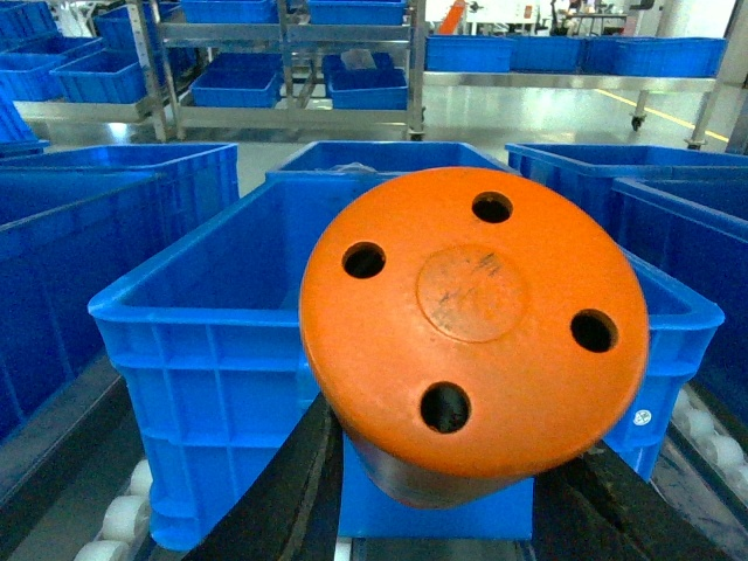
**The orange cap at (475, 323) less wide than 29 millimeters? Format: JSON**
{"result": false}

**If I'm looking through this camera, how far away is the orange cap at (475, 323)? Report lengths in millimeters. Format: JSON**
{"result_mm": 62}

